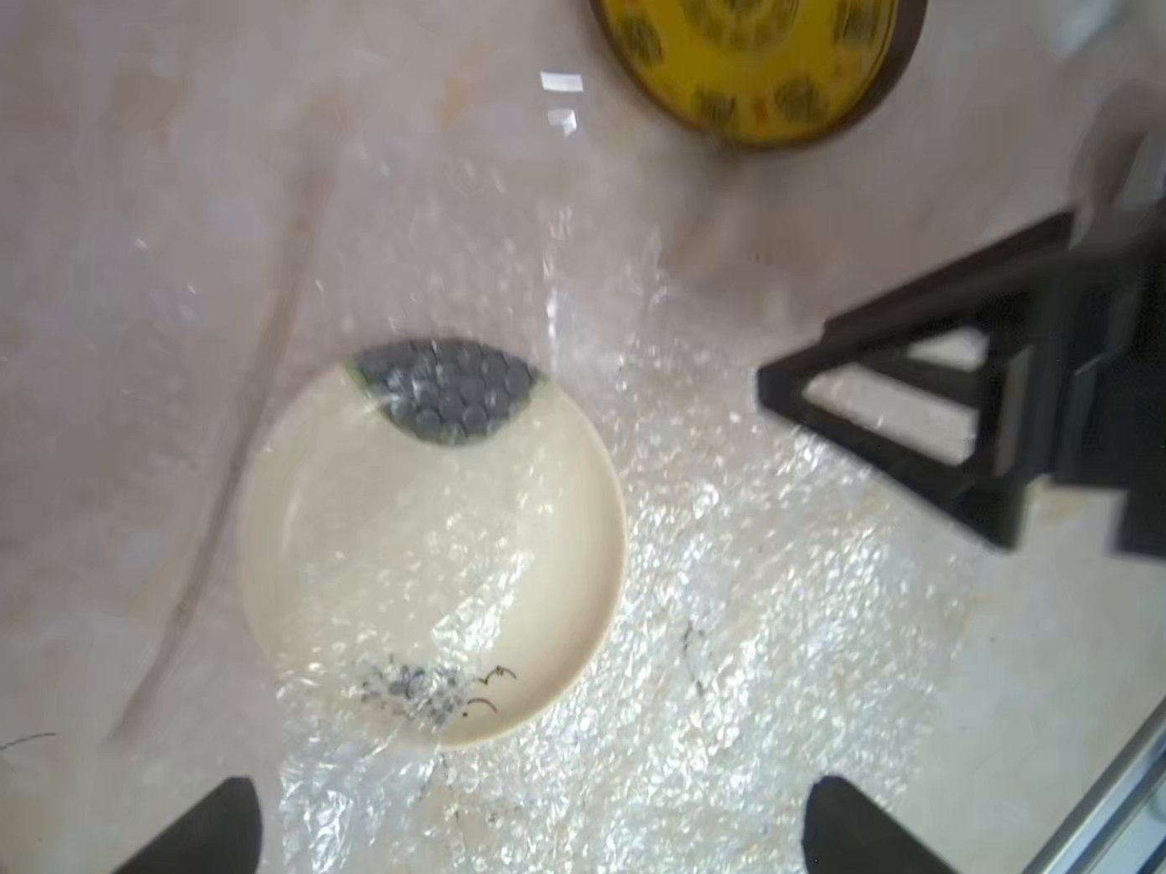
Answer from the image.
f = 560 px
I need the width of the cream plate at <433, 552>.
Around 0.161 metres.
